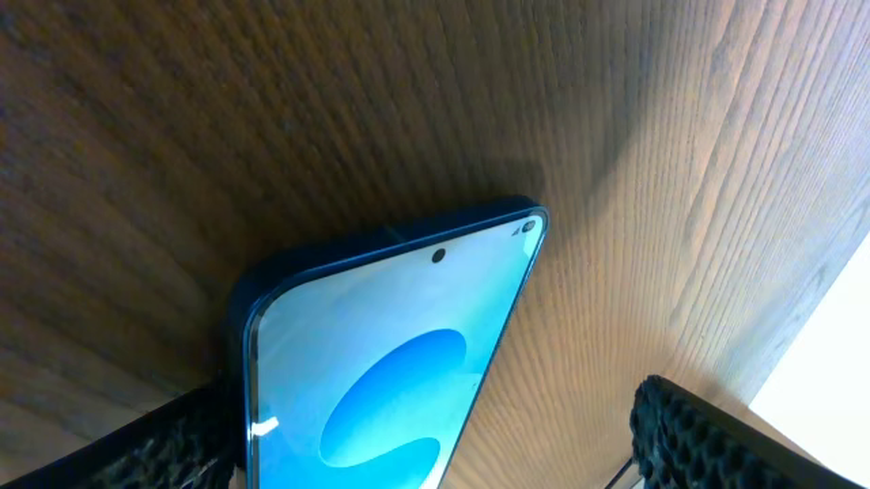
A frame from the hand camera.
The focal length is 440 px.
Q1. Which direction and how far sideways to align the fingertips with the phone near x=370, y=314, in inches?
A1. left 0.5

